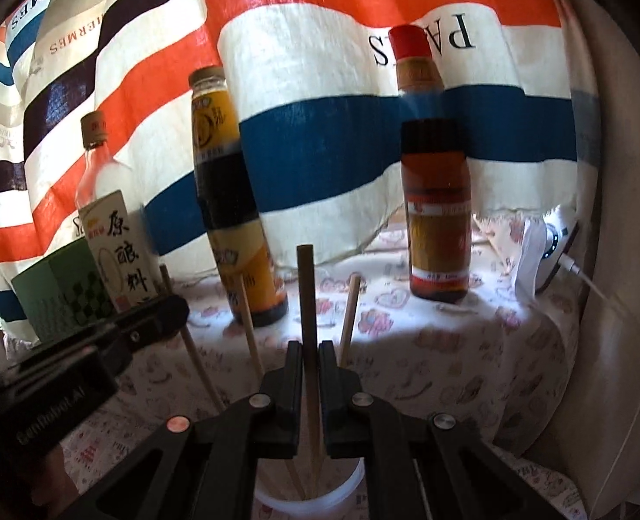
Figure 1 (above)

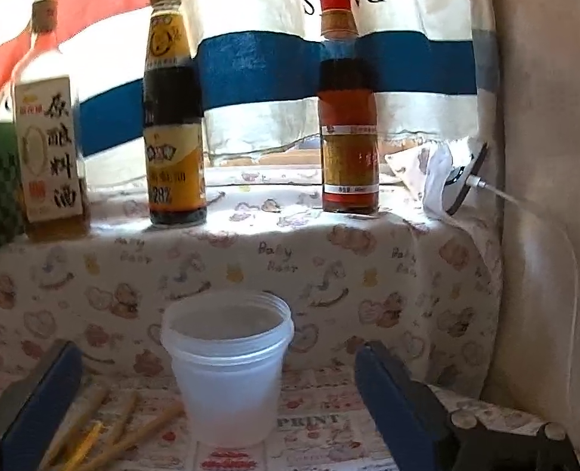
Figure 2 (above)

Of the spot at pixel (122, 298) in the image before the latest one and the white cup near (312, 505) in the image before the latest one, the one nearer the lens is the white cup near (312, 505) in the image before the latest one.
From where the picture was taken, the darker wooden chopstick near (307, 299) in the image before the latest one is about 11.2 cm away.
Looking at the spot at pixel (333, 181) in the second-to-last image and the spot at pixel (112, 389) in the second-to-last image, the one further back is the spot at pixel (333, 181) in the second-to-last image.
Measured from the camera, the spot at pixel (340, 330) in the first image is 22.0 cm away.
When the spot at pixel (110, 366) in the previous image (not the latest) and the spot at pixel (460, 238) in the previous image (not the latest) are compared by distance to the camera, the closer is the spot at pixel (110, 366) in the previous image (not the latest).
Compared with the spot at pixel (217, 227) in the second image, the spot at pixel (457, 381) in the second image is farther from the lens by 5.7 cm.
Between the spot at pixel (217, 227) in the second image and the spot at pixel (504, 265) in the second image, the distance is 30.8 cm.
